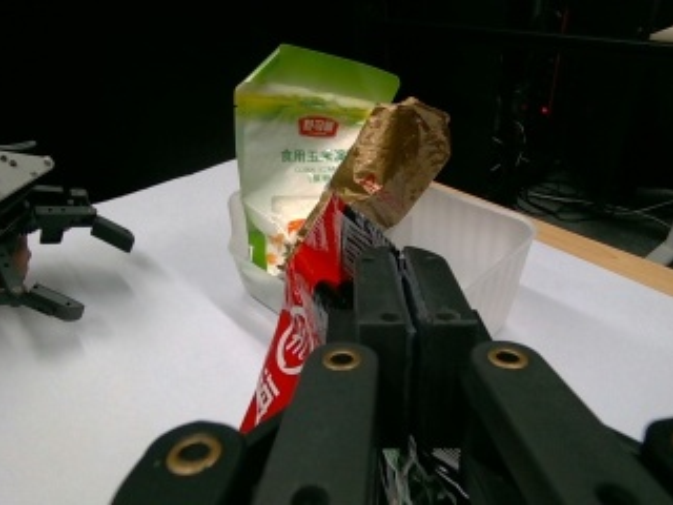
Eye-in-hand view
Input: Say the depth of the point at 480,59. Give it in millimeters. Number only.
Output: 1542
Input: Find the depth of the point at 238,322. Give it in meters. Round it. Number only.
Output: 0.40
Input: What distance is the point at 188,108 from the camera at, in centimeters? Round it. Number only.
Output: 125
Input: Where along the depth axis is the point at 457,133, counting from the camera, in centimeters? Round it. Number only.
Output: 172
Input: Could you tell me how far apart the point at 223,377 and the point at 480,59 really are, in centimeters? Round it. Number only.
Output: 153
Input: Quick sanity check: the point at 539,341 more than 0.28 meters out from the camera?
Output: yes
